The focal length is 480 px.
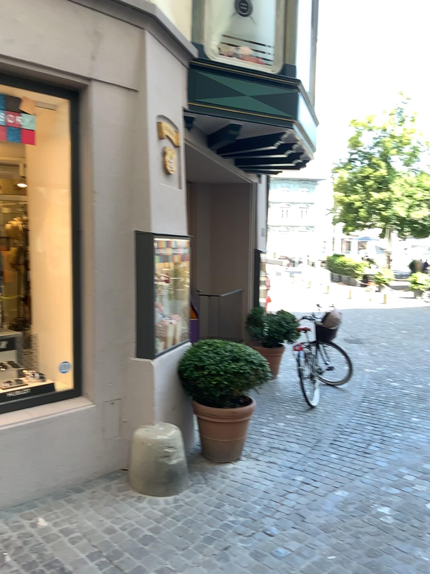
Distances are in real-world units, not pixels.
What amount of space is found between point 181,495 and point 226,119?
3.30 m

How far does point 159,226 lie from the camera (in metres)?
3.78

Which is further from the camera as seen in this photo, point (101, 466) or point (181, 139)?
point (181, 139)

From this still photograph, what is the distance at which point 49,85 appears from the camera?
3.24 metres

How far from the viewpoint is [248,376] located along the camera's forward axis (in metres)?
3.95

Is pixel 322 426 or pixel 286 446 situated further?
pixel 322 426

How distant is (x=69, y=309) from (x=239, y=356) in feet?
4.69

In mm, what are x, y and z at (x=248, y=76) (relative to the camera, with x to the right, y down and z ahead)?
(317, -2024, 4629)

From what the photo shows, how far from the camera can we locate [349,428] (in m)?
4.79

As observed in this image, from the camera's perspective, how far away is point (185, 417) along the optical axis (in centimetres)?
418

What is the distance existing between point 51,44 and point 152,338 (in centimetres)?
214

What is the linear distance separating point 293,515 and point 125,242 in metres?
2.25

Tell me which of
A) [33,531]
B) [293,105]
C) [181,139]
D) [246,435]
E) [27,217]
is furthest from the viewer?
[293,105]

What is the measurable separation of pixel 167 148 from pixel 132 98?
526 mm

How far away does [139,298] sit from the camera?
3643 mm

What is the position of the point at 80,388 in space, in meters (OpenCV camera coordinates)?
(-1.01, 0.77, 3.57)

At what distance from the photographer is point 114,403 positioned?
3654 millimetres

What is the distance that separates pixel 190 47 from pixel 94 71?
1358mm

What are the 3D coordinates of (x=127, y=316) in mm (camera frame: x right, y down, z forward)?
(-676, 236, 3658)

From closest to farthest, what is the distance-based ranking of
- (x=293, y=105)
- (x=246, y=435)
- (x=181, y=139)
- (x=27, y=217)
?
(x=27, y=217) < (x=181, y=139) < (x=246, y=435) < (x=293, y=105)

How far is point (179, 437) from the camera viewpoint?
364cm

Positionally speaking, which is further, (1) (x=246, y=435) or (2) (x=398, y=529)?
(1) (x=246, y=435)

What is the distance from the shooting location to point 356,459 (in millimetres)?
4105
